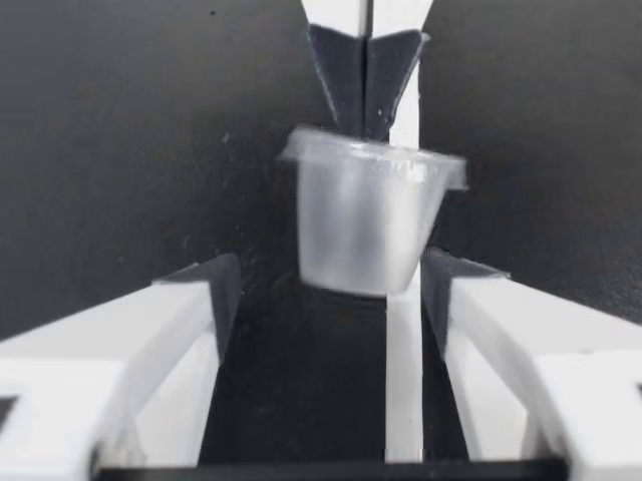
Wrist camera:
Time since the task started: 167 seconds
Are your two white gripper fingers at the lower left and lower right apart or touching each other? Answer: Apart
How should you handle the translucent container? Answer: Grip it gently by its sides so that the thin-looking walls don't get squashed.
Check if the point @ [404, 362] is closer to camera than point [132, 106]. (Y/N) Answer: Y
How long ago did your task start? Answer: Your task started 167 seconds ago.
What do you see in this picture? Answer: A small translucent whitish cup-like container with a flared rim is over a dark surface crossed by a narrow white strip, with white gripper parts with dark tips around it.
